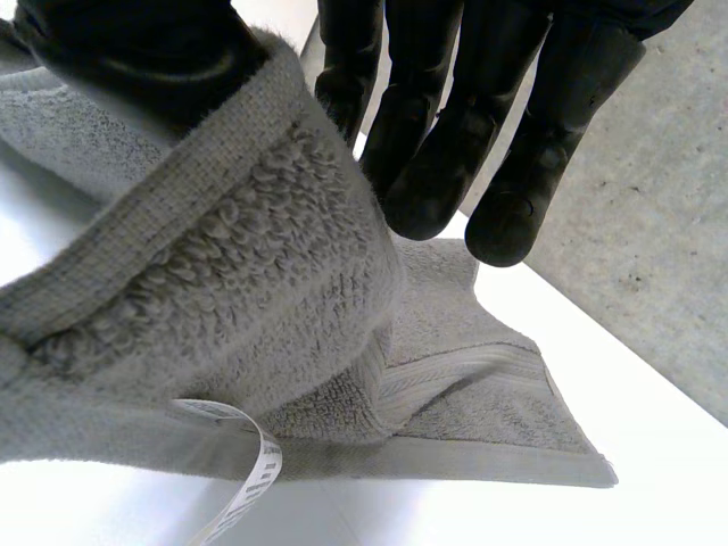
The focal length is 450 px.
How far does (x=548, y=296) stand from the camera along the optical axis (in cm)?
60.6

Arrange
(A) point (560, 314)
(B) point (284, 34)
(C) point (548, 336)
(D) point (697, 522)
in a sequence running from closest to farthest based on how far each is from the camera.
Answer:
1. (D) point (697, 522)
2. (C) point (548, 336)
3. (A) point (560, 314)
4. (B) point (284, 34)

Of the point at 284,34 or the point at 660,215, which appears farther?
the point at 284,34

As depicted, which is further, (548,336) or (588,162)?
(588,162)

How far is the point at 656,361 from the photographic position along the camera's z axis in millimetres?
569

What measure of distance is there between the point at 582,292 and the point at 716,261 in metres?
0.153

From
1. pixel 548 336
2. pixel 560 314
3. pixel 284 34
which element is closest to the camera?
pixel 548 336

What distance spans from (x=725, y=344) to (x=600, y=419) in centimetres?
24.6

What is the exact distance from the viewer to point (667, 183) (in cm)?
55.5

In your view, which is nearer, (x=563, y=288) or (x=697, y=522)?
(x=697, y=522)

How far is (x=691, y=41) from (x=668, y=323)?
0.344 metres

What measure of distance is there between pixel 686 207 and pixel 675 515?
0.368 metres

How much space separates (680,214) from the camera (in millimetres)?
547

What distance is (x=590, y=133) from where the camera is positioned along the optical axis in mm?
609

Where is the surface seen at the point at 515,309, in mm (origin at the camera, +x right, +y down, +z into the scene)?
(178, 47, 513)

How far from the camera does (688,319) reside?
546 millimetres

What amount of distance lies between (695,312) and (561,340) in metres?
0.188

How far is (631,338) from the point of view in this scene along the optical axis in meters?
0.586

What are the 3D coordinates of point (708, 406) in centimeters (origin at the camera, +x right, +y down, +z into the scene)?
(42.0, 16.6, 53.5)

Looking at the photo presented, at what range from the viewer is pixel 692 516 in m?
0.351

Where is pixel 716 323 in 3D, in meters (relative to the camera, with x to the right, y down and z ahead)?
(0.424, 0.065, 0.529)

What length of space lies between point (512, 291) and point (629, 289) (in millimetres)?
172

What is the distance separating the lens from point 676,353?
21.87 inches
